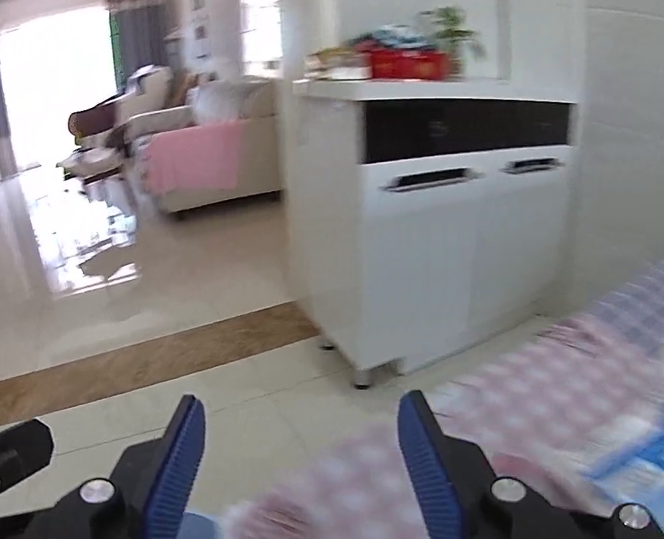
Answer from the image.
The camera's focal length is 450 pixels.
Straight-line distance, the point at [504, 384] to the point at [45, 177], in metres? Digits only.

5.23

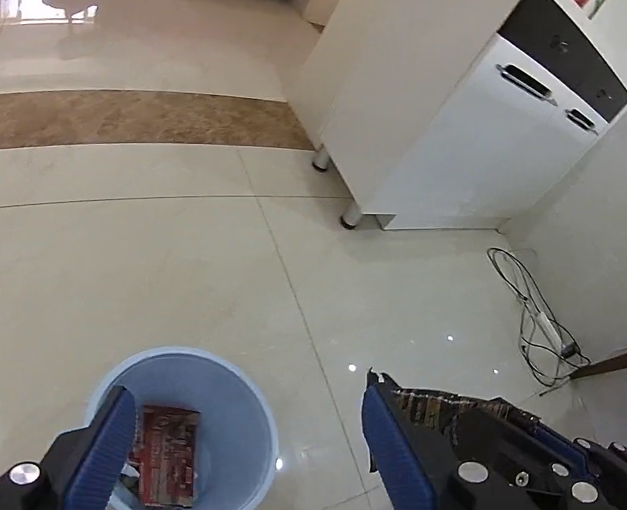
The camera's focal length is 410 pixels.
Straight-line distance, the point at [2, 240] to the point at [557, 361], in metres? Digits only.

1.81

